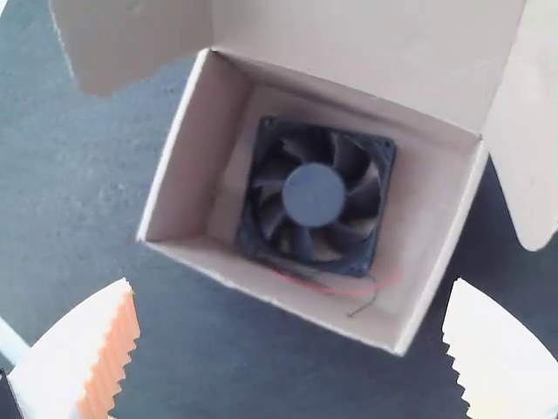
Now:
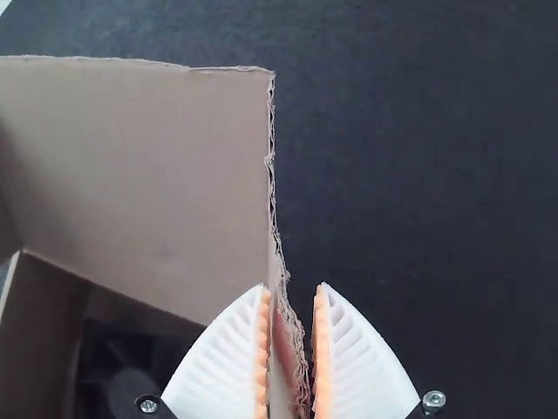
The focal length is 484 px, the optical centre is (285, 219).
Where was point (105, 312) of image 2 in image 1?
[270, 112]
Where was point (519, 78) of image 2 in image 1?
out of view
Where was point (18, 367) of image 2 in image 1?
[186, 172]
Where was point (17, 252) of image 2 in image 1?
[206, 50]
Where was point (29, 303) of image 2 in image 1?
[206, 102]
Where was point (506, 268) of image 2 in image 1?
out of view
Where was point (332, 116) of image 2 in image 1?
out of view
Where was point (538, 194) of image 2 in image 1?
out of view
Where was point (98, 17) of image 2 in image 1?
out of view
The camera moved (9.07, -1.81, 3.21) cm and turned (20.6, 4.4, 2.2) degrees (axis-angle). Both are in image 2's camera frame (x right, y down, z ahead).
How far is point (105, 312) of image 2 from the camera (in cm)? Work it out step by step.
Match in image 1: (270, 112)
Lens distortion: too large to triangulate
Depth by eye: about 32.0 cm
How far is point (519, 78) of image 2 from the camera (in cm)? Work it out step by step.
Match in image 1: out of view, so can't triangulate
Depth by eye: about 32.4 cm
